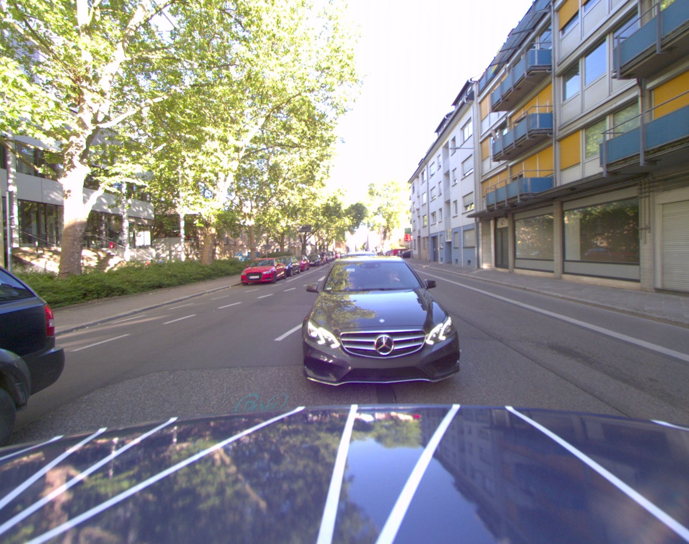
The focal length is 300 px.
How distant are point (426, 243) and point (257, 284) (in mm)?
26258

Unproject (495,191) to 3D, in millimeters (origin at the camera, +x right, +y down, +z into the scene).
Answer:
(9561, -5080, 18391)

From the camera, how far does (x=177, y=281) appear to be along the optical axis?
14993 millimetres

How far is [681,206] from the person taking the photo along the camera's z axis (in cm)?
770

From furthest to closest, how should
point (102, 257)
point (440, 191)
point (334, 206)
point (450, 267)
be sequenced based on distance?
point (334, 206) > point (440, 191) > point (450, 267) > point (102, 257)

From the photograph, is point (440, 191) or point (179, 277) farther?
point (440, 191)

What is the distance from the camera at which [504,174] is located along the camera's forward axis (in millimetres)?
17210

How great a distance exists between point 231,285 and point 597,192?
1692 cm

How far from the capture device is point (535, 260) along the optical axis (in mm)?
14557

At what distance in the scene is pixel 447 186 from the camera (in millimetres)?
29162

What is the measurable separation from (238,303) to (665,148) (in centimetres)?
1275

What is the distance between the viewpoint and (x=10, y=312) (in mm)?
2696

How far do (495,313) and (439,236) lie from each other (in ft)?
82.1

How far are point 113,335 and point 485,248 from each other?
20.3 metres

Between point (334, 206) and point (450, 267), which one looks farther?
point (334, 206)

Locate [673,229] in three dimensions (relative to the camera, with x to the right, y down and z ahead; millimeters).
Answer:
(9143, -1178, 7980)

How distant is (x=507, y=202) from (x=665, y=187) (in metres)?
6.18

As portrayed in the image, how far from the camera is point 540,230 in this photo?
53.4 feet

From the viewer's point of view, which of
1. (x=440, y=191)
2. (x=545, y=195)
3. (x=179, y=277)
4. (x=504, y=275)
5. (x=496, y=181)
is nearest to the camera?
(x=545, y=195)

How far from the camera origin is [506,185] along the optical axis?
1690 cm

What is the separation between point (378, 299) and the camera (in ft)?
14.3

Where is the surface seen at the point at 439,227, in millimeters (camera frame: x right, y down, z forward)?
(10180, -4724, 31435)

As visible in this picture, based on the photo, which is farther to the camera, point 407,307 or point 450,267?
point 450,267
